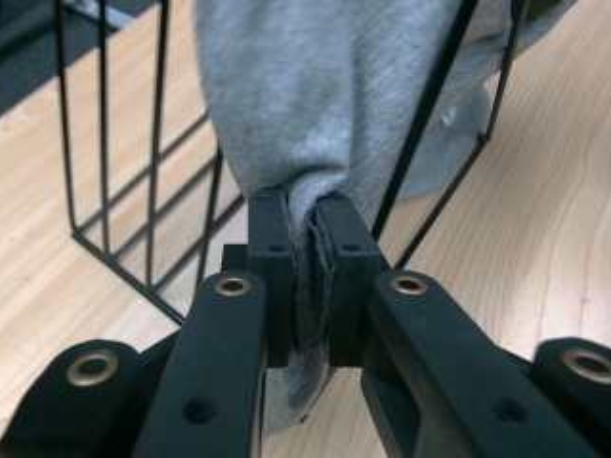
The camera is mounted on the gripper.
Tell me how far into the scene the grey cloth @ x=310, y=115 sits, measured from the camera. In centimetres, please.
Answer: Around 12 centimetres.
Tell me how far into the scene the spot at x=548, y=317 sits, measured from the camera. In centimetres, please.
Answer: Around 20 centimetres.
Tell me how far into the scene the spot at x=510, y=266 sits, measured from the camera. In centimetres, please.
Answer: Around 22 centimetres.
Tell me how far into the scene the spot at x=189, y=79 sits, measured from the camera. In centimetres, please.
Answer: Around 30 centimetres.
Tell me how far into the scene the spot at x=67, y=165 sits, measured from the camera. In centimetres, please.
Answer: Around 23 centimetres.
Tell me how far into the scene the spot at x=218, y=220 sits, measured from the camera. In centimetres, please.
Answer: Around 23 centimetres.
